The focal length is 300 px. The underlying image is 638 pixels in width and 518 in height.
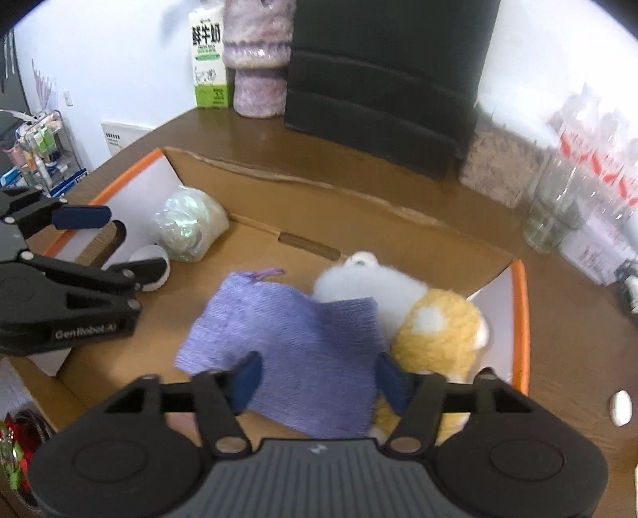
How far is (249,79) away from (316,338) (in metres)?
0.43

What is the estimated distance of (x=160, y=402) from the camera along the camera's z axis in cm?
7.0

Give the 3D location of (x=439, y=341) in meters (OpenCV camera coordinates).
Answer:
(0.069, 0.031, 0.161)

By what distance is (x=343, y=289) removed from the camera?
190 millimetres

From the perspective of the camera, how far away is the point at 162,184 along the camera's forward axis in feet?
0.81

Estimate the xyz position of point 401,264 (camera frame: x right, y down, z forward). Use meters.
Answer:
(0.069, -0.020, 0.242)

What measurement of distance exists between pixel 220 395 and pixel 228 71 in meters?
0.55

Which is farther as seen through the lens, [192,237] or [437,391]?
[192,237]

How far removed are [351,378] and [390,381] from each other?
0.07 metres

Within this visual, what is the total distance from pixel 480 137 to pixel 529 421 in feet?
1.17

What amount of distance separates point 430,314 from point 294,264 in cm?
12.9

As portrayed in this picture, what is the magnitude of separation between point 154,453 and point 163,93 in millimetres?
899

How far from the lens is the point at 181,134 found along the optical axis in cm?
40.2

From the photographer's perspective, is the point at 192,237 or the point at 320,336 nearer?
the point at 320,336

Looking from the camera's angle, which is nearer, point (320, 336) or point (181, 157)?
point (320, 336)

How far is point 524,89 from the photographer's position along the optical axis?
0.916 ft

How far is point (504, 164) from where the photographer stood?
301 millimetres

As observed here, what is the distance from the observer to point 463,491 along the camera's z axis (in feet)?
0.13

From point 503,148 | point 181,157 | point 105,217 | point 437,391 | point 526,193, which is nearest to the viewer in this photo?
point 437,391

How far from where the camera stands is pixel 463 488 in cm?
3.9

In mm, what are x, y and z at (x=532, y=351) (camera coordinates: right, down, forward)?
(201, 60, 223)

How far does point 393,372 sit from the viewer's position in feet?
0.35

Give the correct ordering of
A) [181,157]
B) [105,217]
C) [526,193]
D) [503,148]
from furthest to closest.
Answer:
[526,193], [503,148], [181,157], [105,217]
